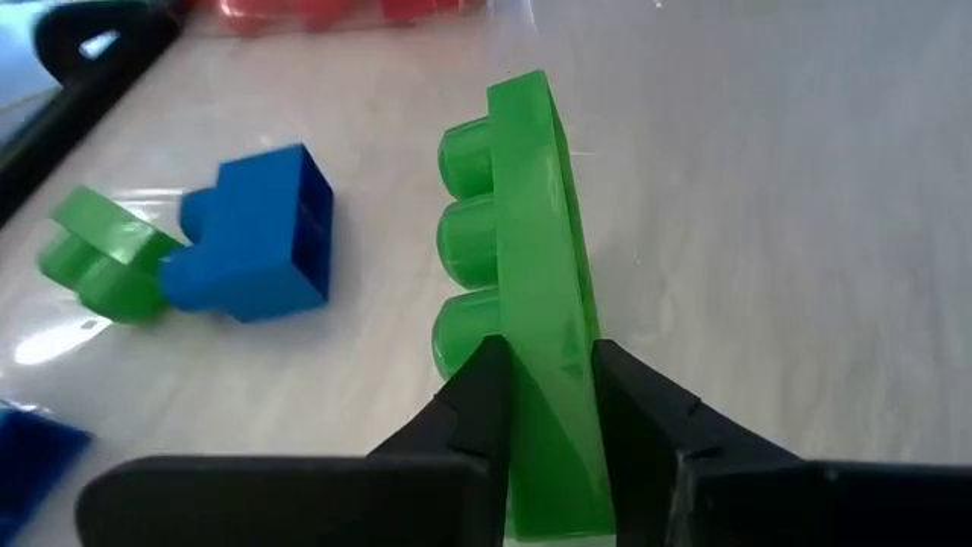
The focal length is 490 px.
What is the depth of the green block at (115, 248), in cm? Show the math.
Physical size ≈ 3.9 cm
Edges: (82, 304), (134, 217)
Size in the image = sqrt((134 - 82)^2 + (304 - 217)^2) = 101 px
Distance from the camera = focal length * physical size / size in the image = 490 * 3.9 / 101 = 18.9 cm
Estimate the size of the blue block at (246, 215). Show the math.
Physical size ≈ 6.8 cm
Edges: (246, 158), (246, 321)
Size in the image = 321 - 158 = 163 px
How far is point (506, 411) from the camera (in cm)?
8.1
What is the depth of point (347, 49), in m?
0.305
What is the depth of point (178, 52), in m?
0.342
